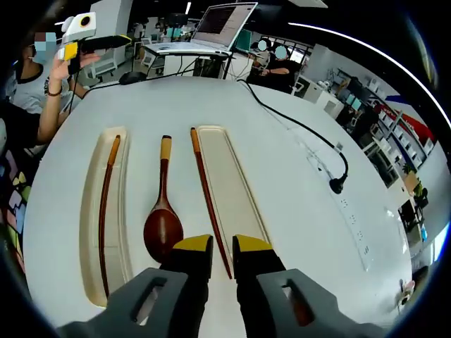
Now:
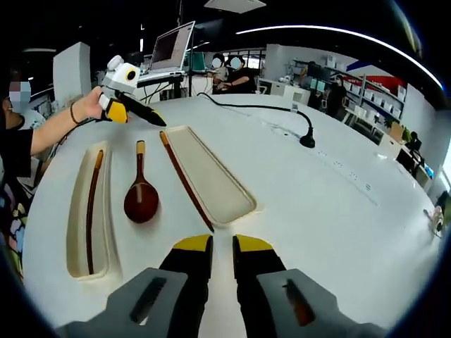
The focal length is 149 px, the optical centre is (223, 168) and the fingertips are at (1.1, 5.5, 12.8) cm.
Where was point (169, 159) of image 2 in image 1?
[198, 174]
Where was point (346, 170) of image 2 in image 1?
[356, 228]
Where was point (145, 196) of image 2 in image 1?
[169, 231]
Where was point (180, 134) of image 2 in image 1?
[214, 137]
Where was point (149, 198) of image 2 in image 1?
[173, 233]
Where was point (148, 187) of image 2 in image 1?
[172, 217]
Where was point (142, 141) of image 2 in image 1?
[169, 138]
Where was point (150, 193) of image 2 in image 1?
[174, 226]
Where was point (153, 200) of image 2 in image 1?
[176, 235]
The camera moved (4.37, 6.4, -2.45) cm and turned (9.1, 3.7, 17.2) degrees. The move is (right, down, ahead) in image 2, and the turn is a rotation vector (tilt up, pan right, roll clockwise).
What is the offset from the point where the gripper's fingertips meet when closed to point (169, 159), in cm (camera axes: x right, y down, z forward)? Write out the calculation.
In image 1: (198, 174)
Lens distortion: small
Without the rotation = (198, 174) rotated by (-9.1, -3.7, -17.2) degrees = (194, 207)
Disparity in y = 207 - 159 = 48 px
Pixels from centre = 207 - 168 = 39 px
Depth = (focal length · move down - pixels from centre · move ahead) / disparity = (149 · 6.4 - 39 · (-2.45)) / 48 = (953.6 - (-95.55)) / 48 = 1049.15 / 48 = 21.9 cm
Right of the camera ≈ -8.3 cm
Down from the camera ≈ -1.3 cm
From the fingertips = (right, down, depth) - fingertips = (-8.3, -1.3, 21.9) - (1.1, 5.5, 12.8) = (-9.4, -6.8, 9.1) cm
Between the fingers? no
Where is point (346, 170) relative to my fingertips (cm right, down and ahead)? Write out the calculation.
In image 1: (356, 228)
Lens distortion: too large to triangulate
Depth ≈ 22.1 cm
Right of the camera ≈ 24.4 cm
Down from the camera ≈ 0.5 cm
From the fingertips = (right, down, depth) - fingertips = (24.4, 0.5, 22.1) - (1.1, 5.5, 12.8) = (23.3, -5.0, 9.3) cm
Between the fingers? no
